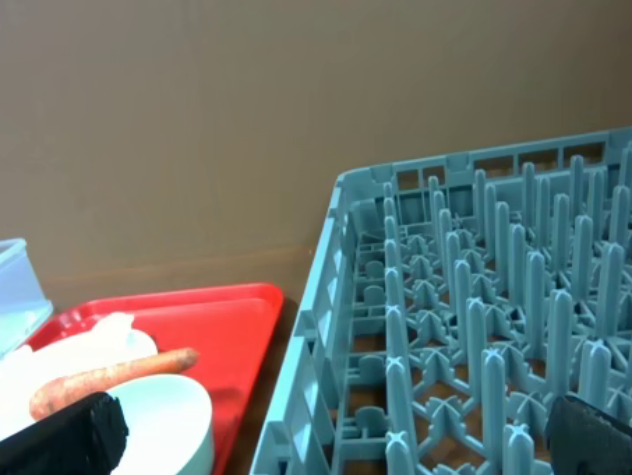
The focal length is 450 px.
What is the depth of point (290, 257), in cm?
61.5
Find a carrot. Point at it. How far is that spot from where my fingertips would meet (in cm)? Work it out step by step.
Where the fingertips would meet: at (331, 417), depth ≈ 9.5 cm
Carrot: at (94, 379), depth ≈ 36.8 cm
Forward = object depth - fingertip depth = 36.8 - 9.5 = 27.3 cm
Right of the fingertips ≈ -19.5 cm
Down from the fingertips ≈ 7.0 cm
Total distance = √(forward² + right² + down²) = √(27.3² + (-19.5)² + 7.0²) = 34.3 cm
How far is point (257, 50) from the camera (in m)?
0.54
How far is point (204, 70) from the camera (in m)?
0.55
